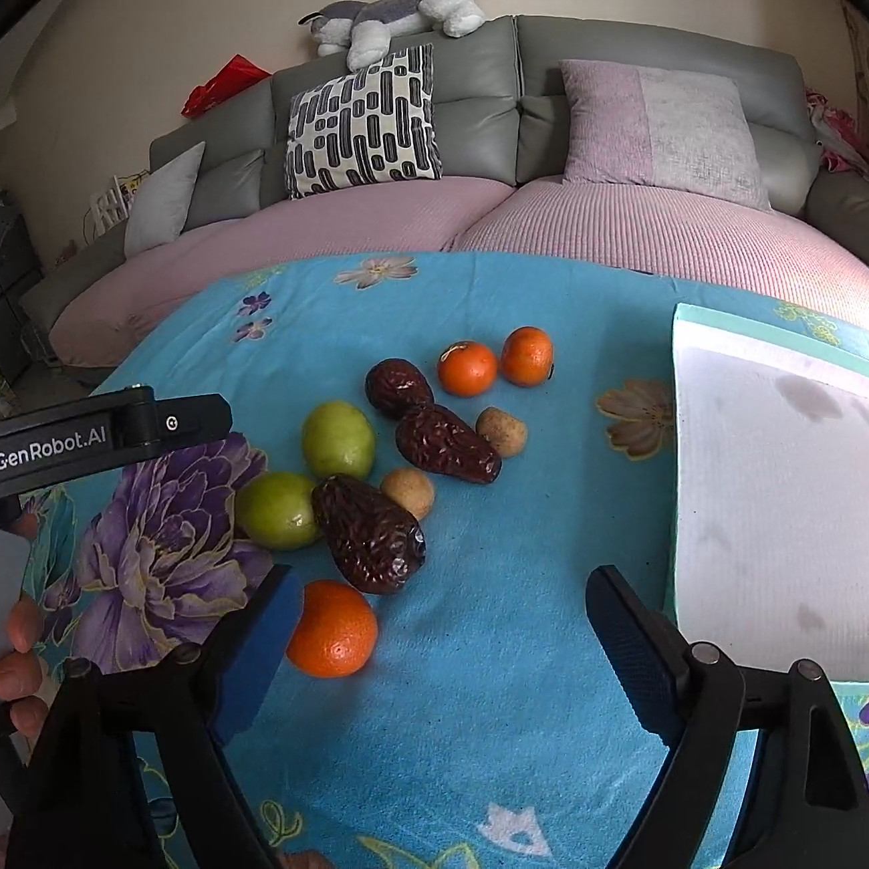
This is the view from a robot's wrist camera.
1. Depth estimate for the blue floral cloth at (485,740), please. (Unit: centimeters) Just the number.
12.1
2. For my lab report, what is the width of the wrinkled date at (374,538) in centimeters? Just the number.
3.5
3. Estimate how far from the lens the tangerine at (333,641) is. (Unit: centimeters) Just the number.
13.2
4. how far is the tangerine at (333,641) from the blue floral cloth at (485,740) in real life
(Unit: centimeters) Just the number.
6.6
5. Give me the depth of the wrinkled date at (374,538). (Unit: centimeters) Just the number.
15.3
